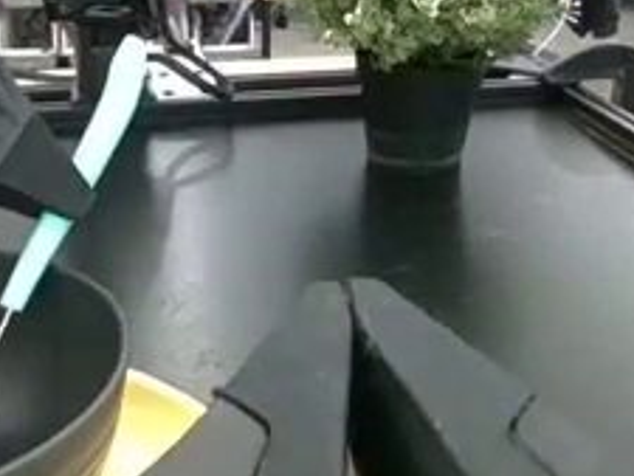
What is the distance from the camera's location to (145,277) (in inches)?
18.72

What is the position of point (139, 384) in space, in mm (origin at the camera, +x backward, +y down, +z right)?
(-360, 57, -70)

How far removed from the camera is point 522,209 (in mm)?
560

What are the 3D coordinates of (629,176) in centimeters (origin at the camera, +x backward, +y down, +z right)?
(-61.3, -4.2, 20.4)

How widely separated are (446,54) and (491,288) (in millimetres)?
146

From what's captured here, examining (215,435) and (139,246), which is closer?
(215,435)

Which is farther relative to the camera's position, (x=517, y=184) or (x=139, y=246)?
(x=517, y=184)

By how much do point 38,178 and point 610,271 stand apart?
0.32 m

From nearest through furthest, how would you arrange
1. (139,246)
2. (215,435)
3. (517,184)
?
(215,435) → (139,246) → (517,184)

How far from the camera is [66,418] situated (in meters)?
0.29

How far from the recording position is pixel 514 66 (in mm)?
755

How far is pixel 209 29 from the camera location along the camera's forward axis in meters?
2.22

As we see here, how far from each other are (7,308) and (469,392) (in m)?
0.25

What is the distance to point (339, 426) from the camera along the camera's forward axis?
71 millimetres

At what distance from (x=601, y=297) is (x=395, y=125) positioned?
0.588 ft

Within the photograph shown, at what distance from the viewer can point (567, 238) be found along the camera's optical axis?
53.1 cm

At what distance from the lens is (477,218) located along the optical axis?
0.55 m
